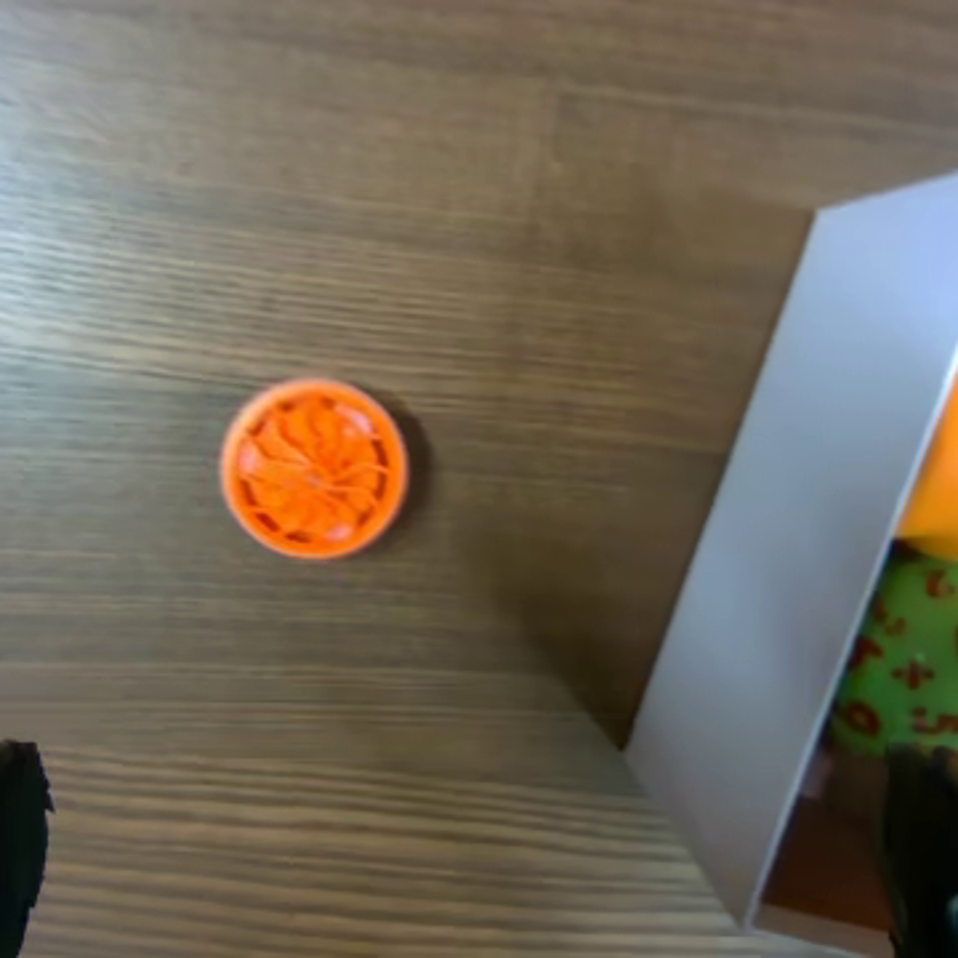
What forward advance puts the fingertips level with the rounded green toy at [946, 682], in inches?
4.5 inches
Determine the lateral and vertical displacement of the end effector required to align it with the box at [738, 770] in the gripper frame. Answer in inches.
right by 2.8 inches, down by 3.6 inches
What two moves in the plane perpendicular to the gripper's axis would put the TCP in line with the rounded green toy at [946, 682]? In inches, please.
right by 5.1 inches, down by 3.1 inches
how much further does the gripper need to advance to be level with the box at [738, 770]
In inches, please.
3.7 inches
